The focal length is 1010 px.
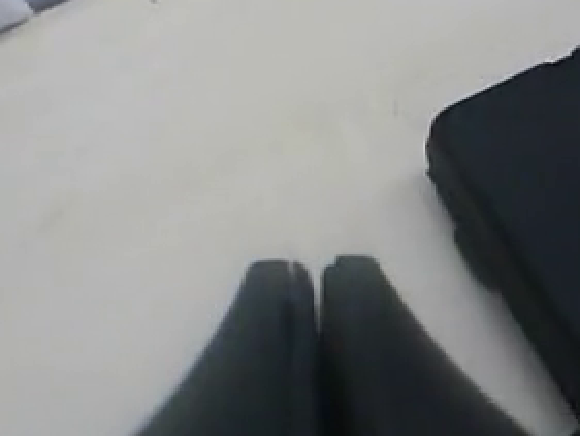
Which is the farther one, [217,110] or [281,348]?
[217,110]

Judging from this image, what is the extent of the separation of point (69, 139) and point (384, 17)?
17.3 cm

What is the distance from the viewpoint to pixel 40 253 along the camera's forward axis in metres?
0.49

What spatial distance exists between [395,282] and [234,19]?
0.558ft

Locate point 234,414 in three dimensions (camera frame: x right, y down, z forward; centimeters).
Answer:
(-0.4, 1.5, 8.3)

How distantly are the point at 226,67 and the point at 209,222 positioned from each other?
3.43 inches

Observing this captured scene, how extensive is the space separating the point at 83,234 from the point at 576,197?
230 millimetres

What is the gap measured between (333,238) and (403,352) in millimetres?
377

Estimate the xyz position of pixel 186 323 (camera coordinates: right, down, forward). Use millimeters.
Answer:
(-46, 46, 462)

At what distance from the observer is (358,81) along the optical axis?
50.3 cm

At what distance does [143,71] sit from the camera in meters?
0.52

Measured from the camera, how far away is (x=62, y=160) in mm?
508

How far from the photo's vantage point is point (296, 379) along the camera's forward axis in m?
0.09

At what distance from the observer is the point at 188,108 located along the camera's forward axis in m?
0.51

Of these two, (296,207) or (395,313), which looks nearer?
(395,313)

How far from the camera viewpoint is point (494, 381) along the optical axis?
0.43 metres

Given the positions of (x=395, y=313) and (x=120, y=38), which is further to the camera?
(x=120, y=38)

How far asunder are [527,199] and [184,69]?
0.668 ft

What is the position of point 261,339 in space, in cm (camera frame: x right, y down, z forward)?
(-0.3, 1.1, 9.6)

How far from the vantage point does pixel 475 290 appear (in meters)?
0.45

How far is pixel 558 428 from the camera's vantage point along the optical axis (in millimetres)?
420
